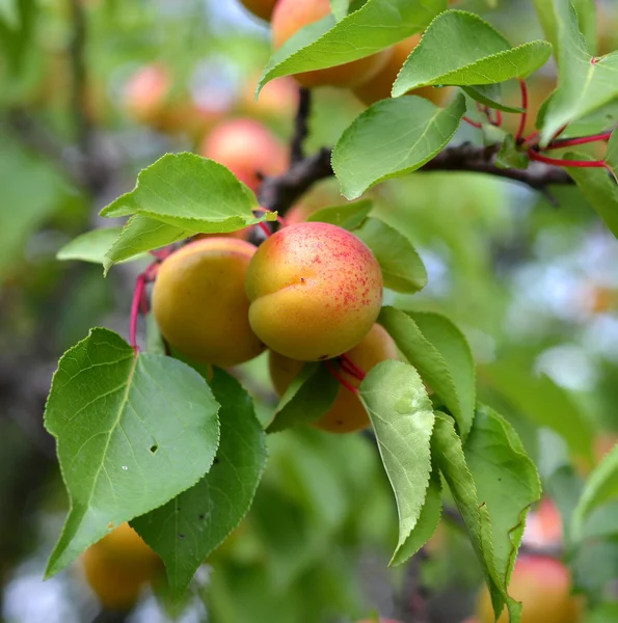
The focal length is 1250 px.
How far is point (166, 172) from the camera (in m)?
0.399
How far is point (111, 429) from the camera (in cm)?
40.3
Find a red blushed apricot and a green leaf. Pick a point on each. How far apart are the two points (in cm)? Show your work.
Red blushed apricot: at (313, 291), depth ≈ 41.1 cm
Green leaf: at (124, 436), depth ≈ 40.3 cm
Gap across the image ≈ 7.7 cm
Depth gap = 41.1 - 40.3 = 0.8 cm
Total distance = √(gap across the image² + depth gap²) = √(7.7² + 0.8²) = 7.7 cm
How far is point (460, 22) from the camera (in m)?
0.403
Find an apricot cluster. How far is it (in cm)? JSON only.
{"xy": [279, 307], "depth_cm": 40.9}
